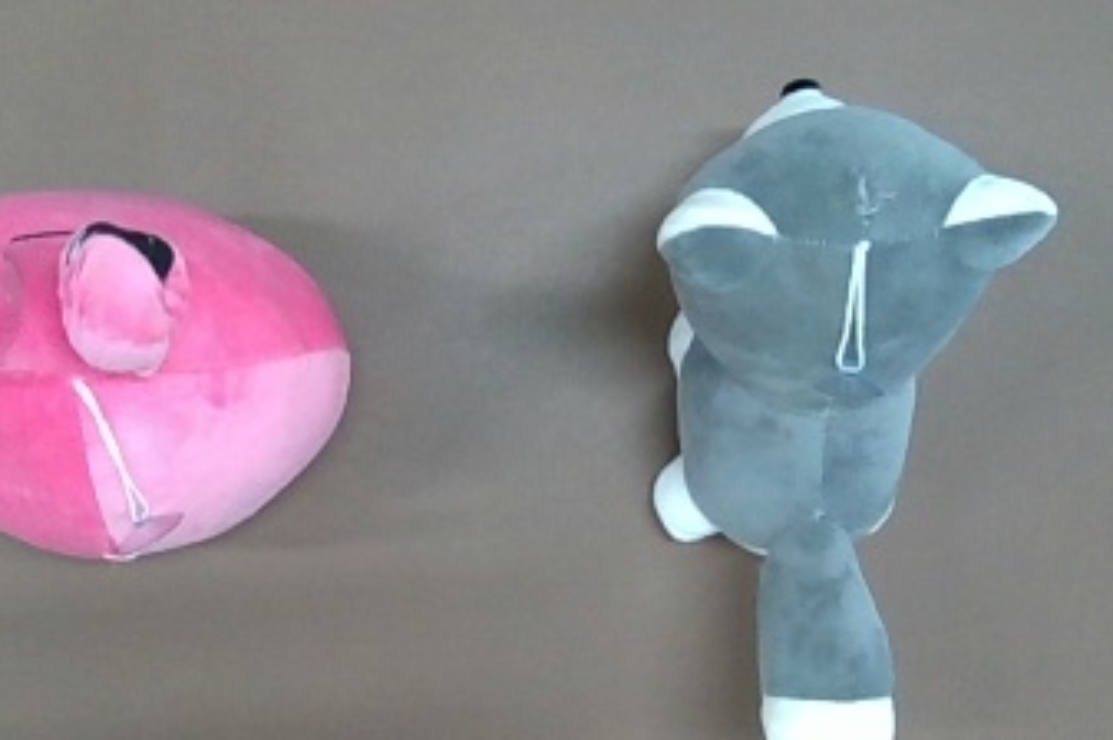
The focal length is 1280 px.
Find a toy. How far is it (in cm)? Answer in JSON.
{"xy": [104, 374], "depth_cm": 44.6}
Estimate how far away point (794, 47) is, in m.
0.60
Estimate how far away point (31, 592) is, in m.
0.61
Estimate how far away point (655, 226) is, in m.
0.60
